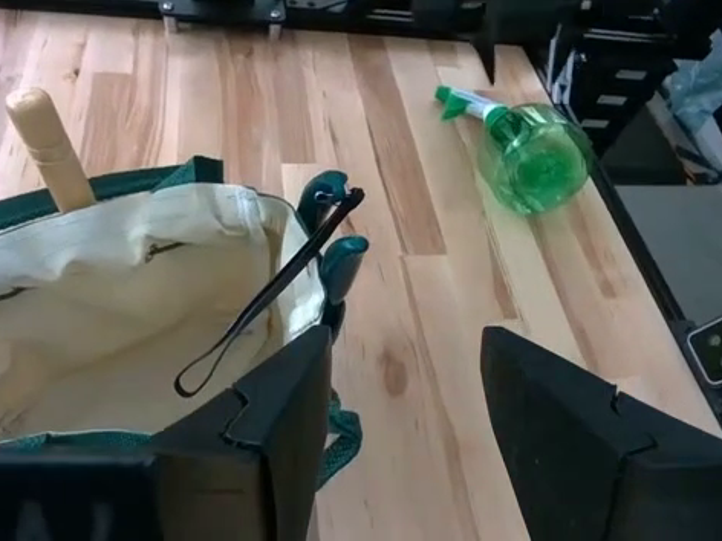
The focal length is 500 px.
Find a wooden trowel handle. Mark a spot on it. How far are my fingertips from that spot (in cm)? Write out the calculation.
Where the fingertips would meet: pixel (408, 356), depth ≈ 11.0 cm
Wooden trowel handle: pixel (49, 144), depth ≈ 20.1 cm
Ahead = object depth − fingertip depth = 20.1 − 11.0 = 9.1 cm
Right of the fingertips ≈ -13.8 cm
Down from the fingertips ≈ -7.1 cm
Straight-line distance = √(ahead² + right² + down²) = √(9.1² + (-13.8)² + (-7.1)²) = 18.0 cm
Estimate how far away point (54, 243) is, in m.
0.22
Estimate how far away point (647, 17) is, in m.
0.67
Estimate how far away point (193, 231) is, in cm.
24.3
